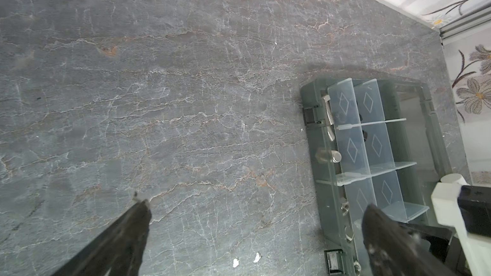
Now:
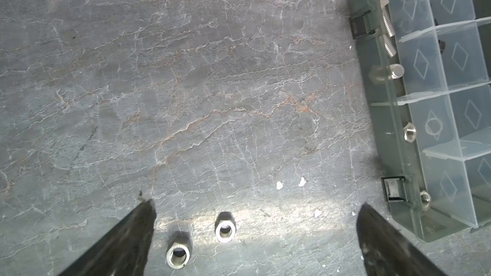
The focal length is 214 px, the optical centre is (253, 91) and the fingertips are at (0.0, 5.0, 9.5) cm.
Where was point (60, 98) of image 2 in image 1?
[2, 165]
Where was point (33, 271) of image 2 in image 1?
out of view
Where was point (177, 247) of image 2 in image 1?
out of view
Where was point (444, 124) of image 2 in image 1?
[368, 200]
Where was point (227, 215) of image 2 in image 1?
out of view
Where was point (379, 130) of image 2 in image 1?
[322, 204]
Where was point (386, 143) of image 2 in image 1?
[327, 216]
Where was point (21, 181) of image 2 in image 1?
out of view
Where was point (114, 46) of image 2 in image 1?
[85, 111]
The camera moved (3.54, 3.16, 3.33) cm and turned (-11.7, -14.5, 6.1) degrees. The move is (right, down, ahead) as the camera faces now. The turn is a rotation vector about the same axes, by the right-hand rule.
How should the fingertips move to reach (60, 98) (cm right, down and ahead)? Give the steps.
Match in image 1: (2, 165)
Lens distortion: small
Corrected for the turn = (2, 165) rotated by (11.7, 14.5, -6.1) degrees = (115, 126)
Disparity in x = 115 - 60 = 55 px
Pixels from centre = 115 - 253 = -138 px
Depth = (focal length * move right - pixels from centre * move ahead) / disparity = (214 * 3.54 - (-138) * 3.33) / 55 = (757.56 - (-459.54)) / 55 = 1217.1 / 55 = 22.1 cm
Right of the camera: about -20.1 cm
Down from the camera: about 0.6 cm
Offset = (right, down, depth) - fingertips = (-20.1, 0.6, 22.1) - (0.0, 5.0, 9.5) = (-20.1, -4.4, 12.6) cm
Between the fingers? no
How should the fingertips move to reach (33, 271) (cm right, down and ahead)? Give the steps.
Match in image 1: out of view, so can't triangulate
Estimated depth: about 20.8 cm
Right of the camera: about -21.5 cm
Down from the camera: about 16.4 cm
Offset = (right, down, depth) - fingertips = (-21.5, 16.4, 20.8) - (0.0, 5.0, 9.5) = (-21.5, 11.4, 11.3) cm
Between the fingers? no
